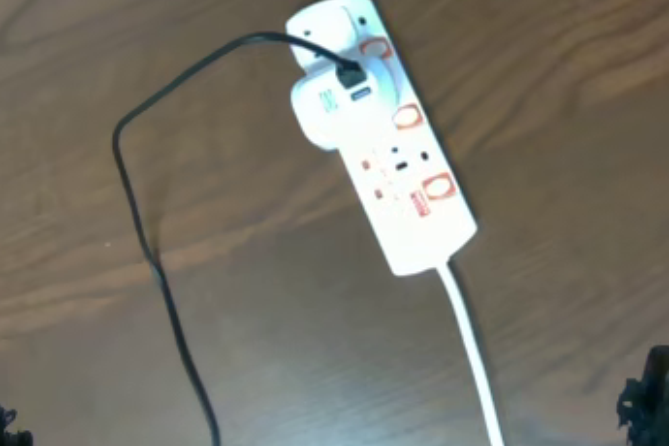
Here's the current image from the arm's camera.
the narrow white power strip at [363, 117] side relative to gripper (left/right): Right.
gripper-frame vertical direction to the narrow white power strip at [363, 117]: Down.
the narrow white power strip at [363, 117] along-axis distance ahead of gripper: 32.8 centimeters.
